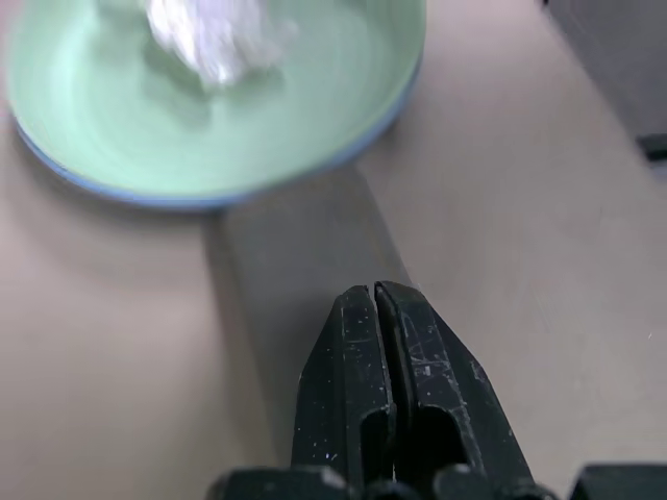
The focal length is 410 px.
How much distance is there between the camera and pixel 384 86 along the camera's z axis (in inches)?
6.68

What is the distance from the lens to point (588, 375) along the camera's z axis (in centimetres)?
13.1

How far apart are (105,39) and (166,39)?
0.143 ft

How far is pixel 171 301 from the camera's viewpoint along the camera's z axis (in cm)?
14.4

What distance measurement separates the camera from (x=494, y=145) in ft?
0.546

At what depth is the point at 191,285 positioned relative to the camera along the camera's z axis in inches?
5.73

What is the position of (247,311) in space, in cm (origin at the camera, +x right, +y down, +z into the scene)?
(-2.9, 2.0, 14.0)

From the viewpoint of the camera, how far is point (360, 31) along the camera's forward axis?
186 mm

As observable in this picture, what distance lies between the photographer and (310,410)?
0.202ft

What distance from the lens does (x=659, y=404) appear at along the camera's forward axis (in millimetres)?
125

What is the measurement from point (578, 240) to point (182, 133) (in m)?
0.163

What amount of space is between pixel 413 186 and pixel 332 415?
0.112 m

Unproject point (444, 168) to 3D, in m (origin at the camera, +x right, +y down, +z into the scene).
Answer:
(0.043, -0.033, 0.161)

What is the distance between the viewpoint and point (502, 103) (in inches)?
6.85

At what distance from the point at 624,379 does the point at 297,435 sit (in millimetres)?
122

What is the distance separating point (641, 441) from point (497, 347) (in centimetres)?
4.8

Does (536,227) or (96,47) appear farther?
(96,47)

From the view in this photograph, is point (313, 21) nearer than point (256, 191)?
No

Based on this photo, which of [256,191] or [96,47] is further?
[96,47]

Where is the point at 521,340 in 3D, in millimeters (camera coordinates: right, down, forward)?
(63, 30, 137)

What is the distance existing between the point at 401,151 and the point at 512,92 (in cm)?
6.0
